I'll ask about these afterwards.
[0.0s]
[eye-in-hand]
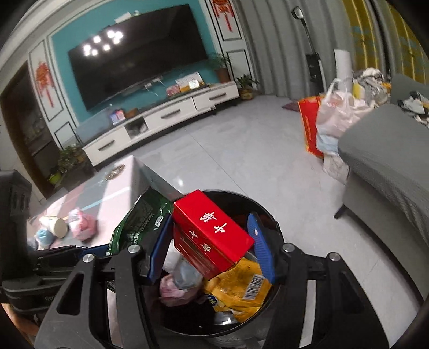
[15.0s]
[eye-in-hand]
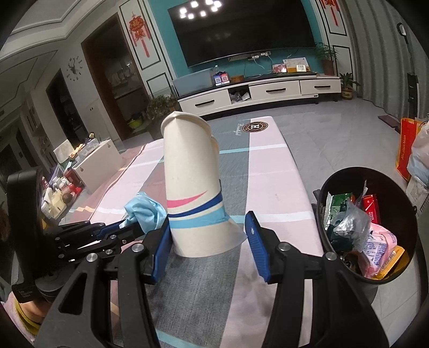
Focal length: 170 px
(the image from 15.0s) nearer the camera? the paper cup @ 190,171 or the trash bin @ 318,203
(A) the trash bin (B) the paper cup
B
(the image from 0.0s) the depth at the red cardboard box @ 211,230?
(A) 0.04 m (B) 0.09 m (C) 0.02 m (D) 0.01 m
B
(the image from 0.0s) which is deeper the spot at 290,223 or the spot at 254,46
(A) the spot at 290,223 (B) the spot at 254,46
B
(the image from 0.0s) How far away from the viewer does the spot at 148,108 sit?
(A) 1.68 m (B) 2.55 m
A
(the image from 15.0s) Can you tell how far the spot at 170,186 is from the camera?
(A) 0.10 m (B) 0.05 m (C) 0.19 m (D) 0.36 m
A
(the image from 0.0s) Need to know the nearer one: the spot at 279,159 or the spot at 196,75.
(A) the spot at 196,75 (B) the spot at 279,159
B
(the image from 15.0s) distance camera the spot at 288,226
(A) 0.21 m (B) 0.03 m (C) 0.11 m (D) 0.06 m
A
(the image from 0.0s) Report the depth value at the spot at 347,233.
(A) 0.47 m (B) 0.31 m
A
